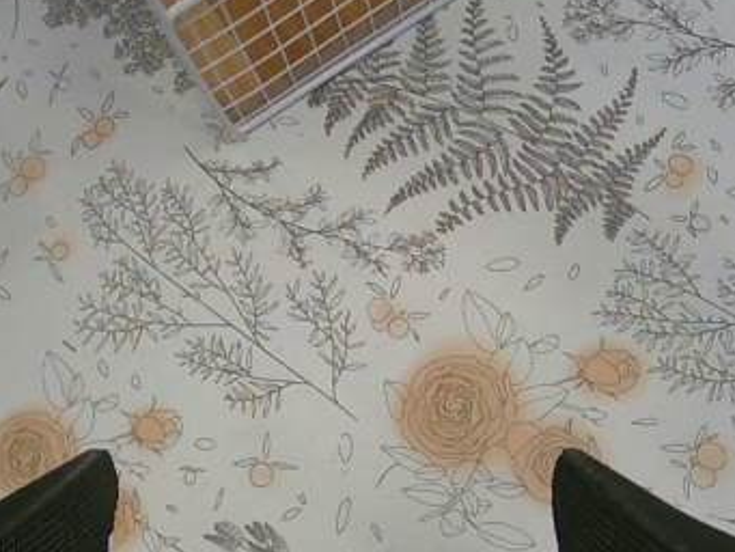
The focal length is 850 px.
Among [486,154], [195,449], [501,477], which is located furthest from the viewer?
[486,154]

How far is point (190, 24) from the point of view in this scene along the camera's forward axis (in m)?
0.365

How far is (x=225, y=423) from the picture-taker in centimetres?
32.2

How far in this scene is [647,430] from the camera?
29.7 centimetres

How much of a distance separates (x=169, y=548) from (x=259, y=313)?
0.097 metres

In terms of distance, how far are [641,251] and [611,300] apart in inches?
0.87

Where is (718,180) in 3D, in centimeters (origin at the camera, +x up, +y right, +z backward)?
(3.5, 13.0, -32.2)

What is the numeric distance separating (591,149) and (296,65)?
0.395 ft

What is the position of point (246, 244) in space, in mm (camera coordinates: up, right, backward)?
(12, -49, -344)

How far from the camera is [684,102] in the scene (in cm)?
33.4

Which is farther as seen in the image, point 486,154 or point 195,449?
point 486,154

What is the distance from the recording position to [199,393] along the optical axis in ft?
1.073

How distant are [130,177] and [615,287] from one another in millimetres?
203

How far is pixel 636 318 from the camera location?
12.21 inches

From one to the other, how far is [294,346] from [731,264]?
16.4 centimetres

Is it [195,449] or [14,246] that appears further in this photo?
[14,246]

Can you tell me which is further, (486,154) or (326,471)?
(486,154)

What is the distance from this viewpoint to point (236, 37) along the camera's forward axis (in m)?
0.356

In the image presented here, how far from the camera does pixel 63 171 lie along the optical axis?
37.0 centimetres

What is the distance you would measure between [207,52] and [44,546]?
0.281m

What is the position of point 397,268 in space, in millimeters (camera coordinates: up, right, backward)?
(2, 12, -331)

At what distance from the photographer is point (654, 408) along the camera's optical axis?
299mm

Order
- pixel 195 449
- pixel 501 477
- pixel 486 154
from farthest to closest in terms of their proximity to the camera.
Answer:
pixel 486 154 → pixel 195 449 → pixel 501 477
